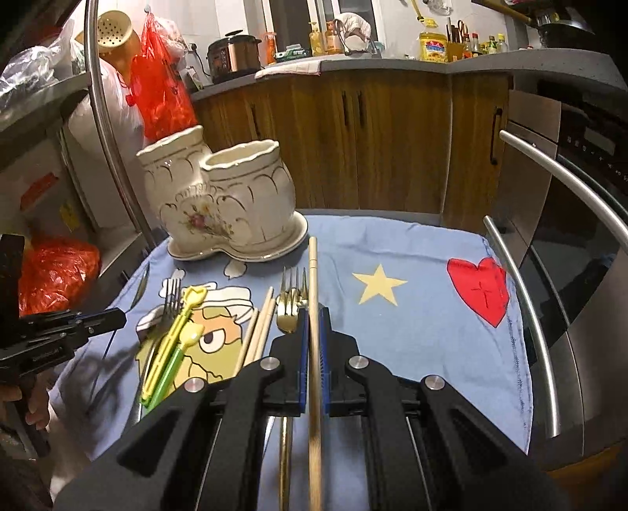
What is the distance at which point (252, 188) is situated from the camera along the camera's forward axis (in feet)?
0.656

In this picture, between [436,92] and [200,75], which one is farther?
[200,75]

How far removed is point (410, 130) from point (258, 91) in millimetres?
663

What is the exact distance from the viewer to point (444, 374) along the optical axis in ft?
0.453

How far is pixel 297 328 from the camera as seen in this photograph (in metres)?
0.102

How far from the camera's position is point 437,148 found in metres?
0.834

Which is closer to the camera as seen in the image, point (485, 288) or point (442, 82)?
point (485, 288)

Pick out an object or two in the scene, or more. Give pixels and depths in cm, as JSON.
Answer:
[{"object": "gold fork", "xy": [290, 307], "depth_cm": 21.1}, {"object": "single wooden chopstick", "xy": [313, 275], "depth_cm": 14.4}]

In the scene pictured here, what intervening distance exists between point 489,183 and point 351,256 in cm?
53.3

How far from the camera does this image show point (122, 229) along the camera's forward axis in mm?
526

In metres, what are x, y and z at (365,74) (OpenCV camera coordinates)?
(0.209, -0.708, 0.717)

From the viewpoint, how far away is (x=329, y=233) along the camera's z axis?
0.922ft

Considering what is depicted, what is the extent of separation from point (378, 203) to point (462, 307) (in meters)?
0.979

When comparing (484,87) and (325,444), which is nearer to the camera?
(325,444)

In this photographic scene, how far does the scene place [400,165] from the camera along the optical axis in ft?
3.073

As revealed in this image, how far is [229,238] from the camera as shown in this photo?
236mm

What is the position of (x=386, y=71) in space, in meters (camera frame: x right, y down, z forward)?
(0.287, -0.712, 0.687)

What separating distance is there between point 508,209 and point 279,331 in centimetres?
53.9
